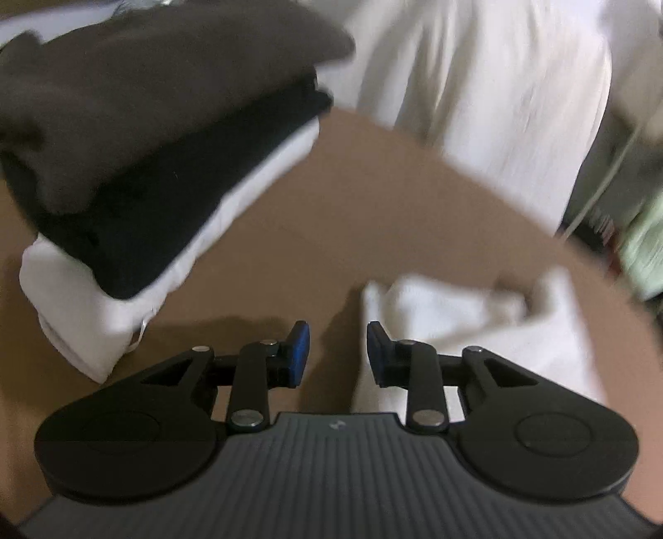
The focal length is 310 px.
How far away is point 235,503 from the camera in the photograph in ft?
0.131

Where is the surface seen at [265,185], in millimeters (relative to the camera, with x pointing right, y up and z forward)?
(-70, 88, 292)

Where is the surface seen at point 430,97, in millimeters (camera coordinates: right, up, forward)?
(236, 440, 651)

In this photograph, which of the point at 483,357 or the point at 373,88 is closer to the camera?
the point at 483,357

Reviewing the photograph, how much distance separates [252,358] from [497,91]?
0.770m

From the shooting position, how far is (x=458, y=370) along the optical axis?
0.095 m

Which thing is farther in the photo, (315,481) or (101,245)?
(101,245)

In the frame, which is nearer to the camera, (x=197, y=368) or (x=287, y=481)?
(x=287, y=481)

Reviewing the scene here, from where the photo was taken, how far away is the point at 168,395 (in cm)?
6.6

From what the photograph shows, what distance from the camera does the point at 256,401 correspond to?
71 millimetres

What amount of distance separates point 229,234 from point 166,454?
0.206m

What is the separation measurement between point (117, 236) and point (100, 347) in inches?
2.38

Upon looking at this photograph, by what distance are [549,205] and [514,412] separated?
814 mm

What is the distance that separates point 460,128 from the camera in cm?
63.6

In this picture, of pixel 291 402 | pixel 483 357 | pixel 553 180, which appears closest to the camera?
pixel 483 357

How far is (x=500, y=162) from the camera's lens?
2.092 feet

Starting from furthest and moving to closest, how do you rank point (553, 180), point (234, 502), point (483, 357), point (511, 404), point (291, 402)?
point (553, 180) > point (291, 402) > point (483, 357) > point (511, 404) > point (234, 502)

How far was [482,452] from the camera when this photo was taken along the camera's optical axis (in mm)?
49

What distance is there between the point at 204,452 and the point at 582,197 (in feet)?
3.037

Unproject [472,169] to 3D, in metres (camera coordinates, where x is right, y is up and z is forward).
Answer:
(0.328, 0.250, 0.657)

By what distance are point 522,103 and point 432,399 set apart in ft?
2.577

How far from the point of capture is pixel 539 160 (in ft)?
2.009

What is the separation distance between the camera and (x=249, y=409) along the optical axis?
67 mm
